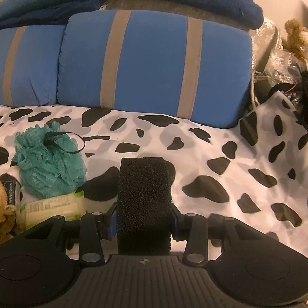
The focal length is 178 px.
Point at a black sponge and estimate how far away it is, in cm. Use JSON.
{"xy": [144, 201], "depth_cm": 11.6}
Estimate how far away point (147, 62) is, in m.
0.417
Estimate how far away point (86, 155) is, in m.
0.347
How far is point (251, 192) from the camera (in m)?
0.304
